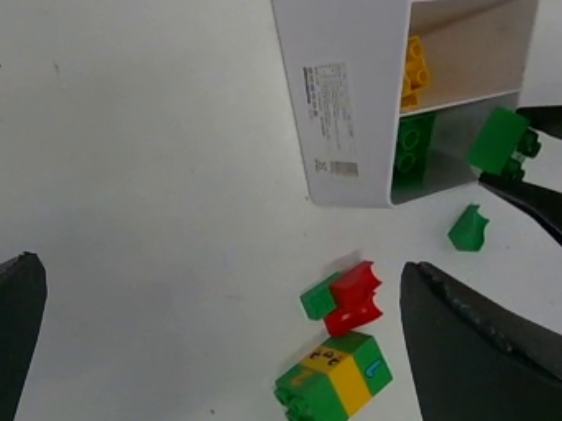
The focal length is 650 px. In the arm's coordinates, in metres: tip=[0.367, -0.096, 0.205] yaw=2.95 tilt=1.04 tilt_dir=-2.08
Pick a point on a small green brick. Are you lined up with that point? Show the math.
Small green brick: pixel (319, 305)
Where the gripper would land if lowered straight down: (52, 255)
Gap right in the picture ≈ 0.158 m
Gap up in the picture ≈ -0.030 m
Picture right, in the arm's axes = (cos(yaw), sin(yaw)) = (cos(2.95), sin(2.95)) = (-0.982, 0.190)
Picture up, in the arm's axes = (-sin(yaw), cos(yaw)) = (-0.190, -0.982)
Move = gap right × picture right + gap up × picture up = 0.158 × (-0.982, 0.190) + (-0.030) × (-0.190, -0.982) = (-0.149, 0.059) m
Goal = tip + move = (0.367, -0.096) + (-0.149, 0.059) = (0.218, -0.037) m
Distance to move = √((-0.149)² + 0.059²) = 0.160 m
Lined up (within 0.02 m)? 0.160 ≥ 0.02, so no
